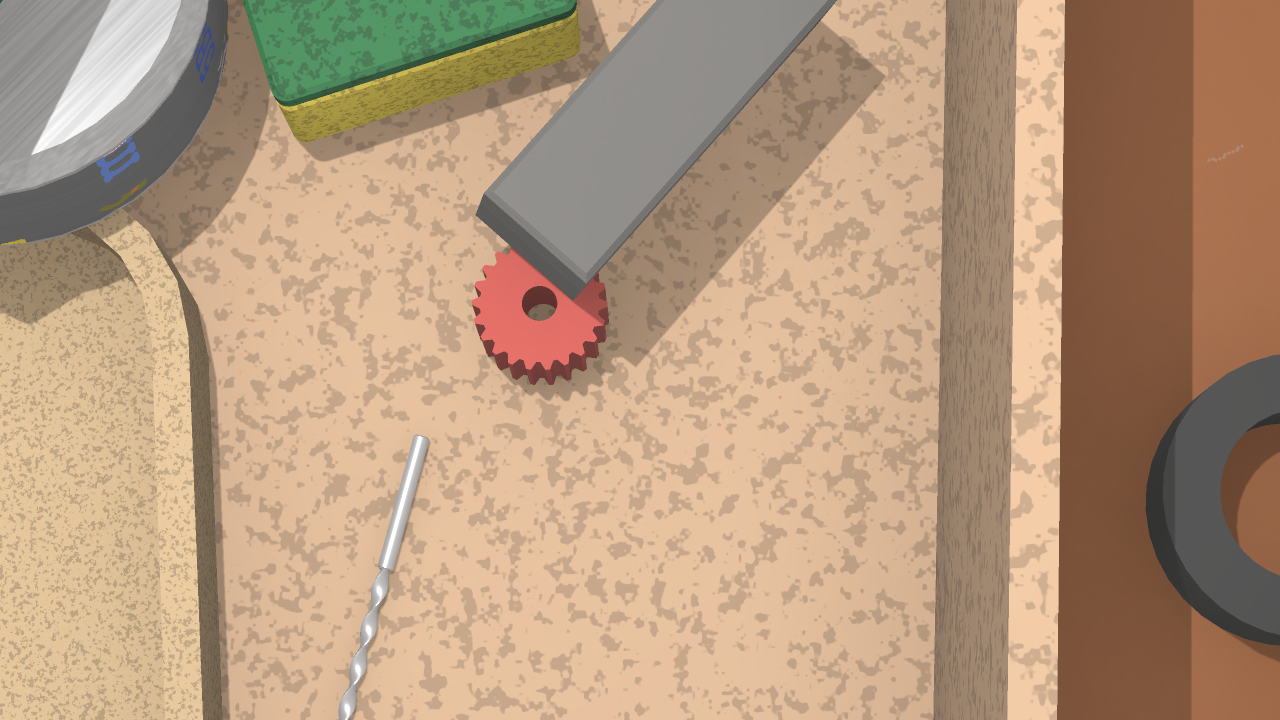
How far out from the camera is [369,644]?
1.796 ft

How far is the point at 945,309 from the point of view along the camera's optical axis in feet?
1.80

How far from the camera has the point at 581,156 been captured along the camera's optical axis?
513 mm

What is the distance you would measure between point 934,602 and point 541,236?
106mm

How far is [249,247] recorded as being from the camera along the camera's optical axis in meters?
0.56

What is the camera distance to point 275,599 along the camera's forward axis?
0.55 m

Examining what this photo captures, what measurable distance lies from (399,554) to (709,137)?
4.01 inches

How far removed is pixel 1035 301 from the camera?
0.44 metres

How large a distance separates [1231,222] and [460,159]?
15.0cm

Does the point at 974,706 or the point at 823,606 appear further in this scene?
the point at 823,606

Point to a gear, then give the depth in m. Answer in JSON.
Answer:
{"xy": [529, 336], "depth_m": 0.539}

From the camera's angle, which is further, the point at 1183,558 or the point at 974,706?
the point at 1183,558

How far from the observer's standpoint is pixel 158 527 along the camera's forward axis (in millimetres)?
527

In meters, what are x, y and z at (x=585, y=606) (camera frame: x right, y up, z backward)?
(-0.010, -0.047, -0.548)

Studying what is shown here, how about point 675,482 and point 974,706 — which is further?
point 675,482

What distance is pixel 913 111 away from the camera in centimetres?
56.4

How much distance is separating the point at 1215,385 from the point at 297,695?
181 millimetres

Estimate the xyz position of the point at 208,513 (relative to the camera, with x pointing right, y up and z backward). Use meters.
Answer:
(-0.081, -0.029, -0.544)
